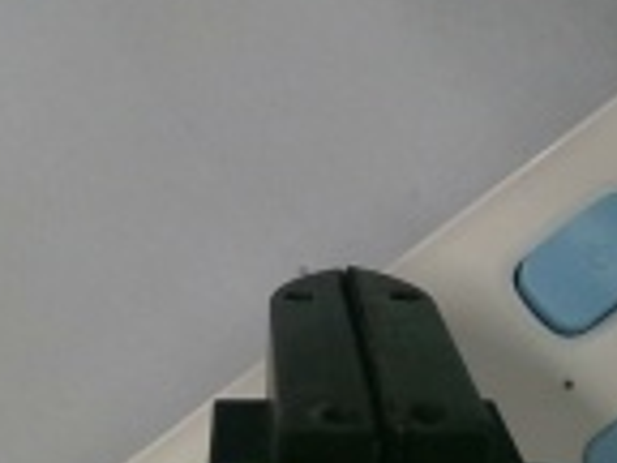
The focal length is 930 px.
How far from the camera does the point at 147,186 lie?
0.161 meters

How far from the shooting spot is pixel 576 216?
0.117m

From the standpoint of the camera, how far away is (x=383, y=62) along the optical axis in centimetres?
16.2

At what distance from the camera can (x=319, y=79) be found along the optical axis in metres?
0.162

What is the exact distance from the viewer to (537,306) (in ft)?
0.374

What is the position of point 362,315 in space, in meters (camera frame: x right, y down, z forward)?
(0.005, 0.008, 0.094)

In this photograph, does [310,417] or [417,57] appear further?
[417,57]

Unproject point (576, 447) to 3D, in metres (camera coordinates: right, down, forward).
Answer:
(0.030, 0.025, 0.108)

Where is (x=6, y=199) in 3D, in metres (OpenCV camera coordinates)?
(-0.054, -0.006, 0.165)

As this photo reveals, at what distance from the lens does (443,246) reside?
11.9cm

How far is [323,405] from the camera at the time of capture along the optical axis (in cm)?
7.8

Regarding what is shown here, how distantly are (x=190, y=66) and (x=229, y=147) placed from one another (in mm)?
18

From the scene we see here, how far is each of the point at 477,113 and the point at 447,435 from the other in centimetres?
9.0

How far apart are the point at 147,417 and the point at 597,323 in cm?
7.1

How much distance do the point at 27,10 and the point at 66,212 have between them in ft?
0.144

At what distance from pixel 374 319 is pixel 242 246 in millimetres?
65

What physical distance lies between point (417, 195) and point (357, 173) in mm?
11

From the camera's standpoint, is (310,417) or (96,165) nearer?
(310,417)

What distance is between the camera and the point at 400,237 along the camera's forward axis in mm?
150

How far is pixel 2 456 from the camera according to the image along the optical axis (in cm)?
14.8
